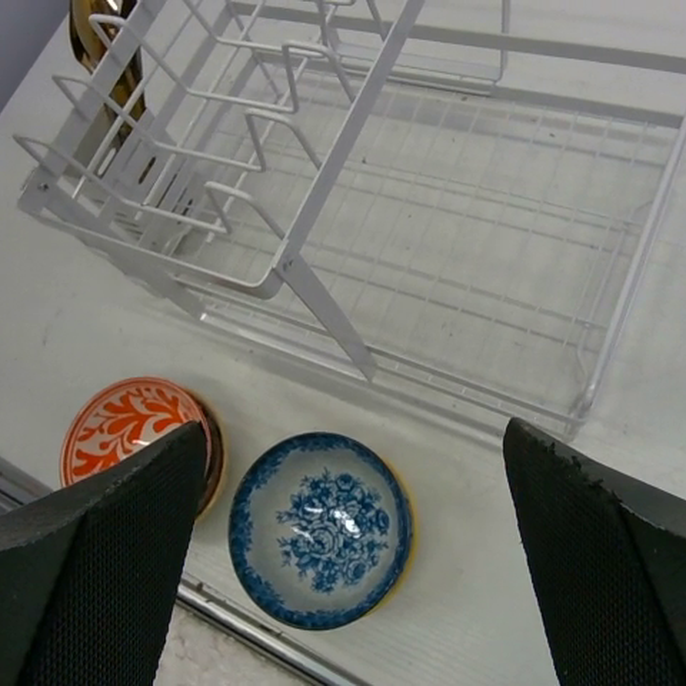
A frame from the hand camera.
how much further does the gripper need to advance to be level with the dish rack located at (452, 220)
Measure in centimetres. Digits only. 32.4
How much approach distance remains between the fingertips and the blue-and-white bowl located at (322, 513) (centimetres)? Digits only. 8.6
How far apart sideways are the gripper tips and the dish rack, and in what direction (centimetres)? Digits only. Use signs: + is left. -8.2
Checking alignment with the blue-and-white bowl: does the arm go left or right? left
